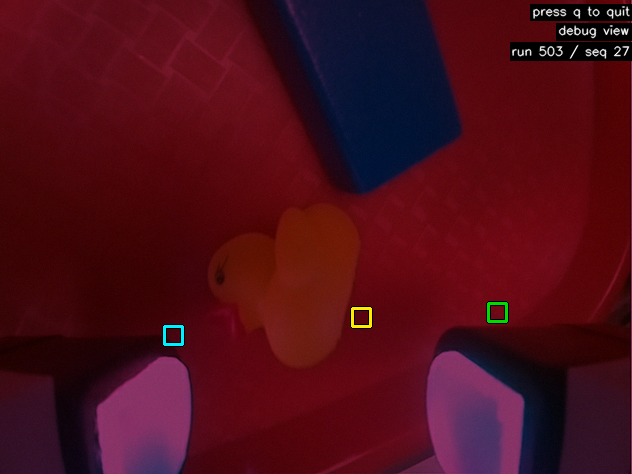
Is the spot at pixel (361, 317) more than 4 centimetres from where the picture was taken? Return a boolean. True
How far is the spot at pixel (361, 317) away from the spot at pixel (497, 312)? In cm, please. 5.7 centimetres.
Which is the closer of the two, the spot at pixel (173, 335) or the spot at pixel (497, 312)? The spot at pixel (173, 335).
